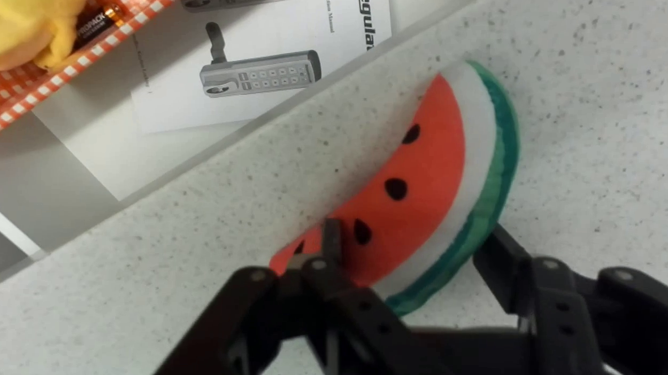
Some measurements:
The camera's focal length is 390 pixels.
The countertop @ (205, 222) or the spot at pixel (351, 226), farther from camera?
Answer:
My answer is the countertop @ (205, 222).
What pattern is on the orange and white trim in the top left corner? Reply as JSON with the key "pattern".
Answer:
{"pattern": "checkered"}
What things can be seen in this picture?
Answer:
There is a watermelon slice plush, black gripper fingers, a speckled light surface, a printed sheet showing a keypad lock, and a checkered container holding a soft yellow object.
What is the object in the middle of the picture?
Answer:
It is a soft toy shaped like a slice of watermelon.
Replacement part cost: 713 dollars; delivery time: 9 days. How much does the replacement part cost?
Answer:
The replacement part costs 713 dollars.
